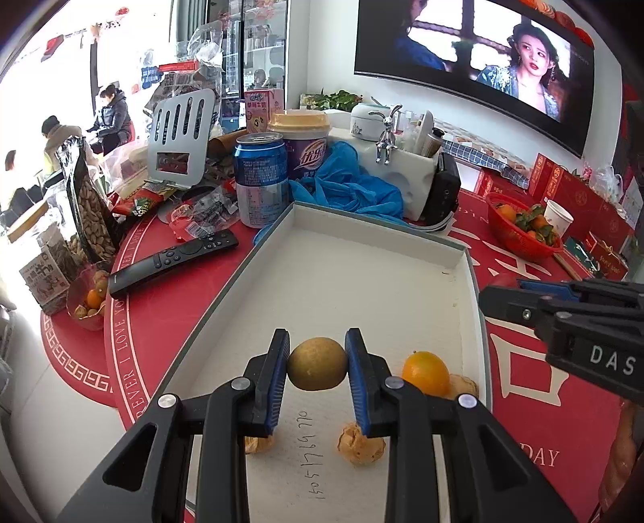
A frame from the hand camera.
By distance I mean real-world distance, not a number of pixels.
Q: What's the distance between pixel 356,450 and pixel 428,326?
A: 13.1 cm
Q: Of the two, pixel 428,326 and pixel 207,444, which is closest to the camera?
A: pixel 207,444
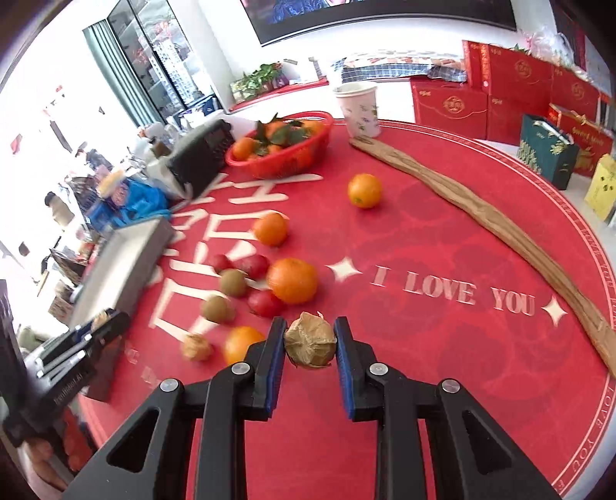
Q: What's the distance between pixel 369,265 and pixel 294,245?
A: 7.8 cm
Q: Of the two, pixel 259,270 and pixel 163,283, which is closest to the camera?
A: pixel 259,270
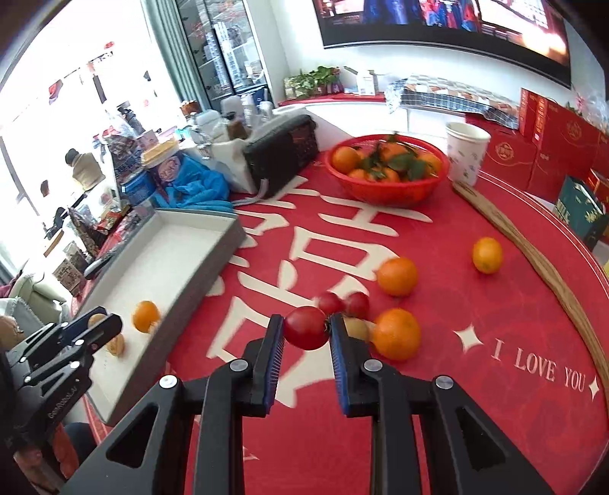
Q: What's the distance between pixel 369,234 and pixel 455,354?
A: 15.7 cm
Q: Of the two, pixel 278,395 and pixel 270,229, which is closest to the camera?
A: pixel 278,395
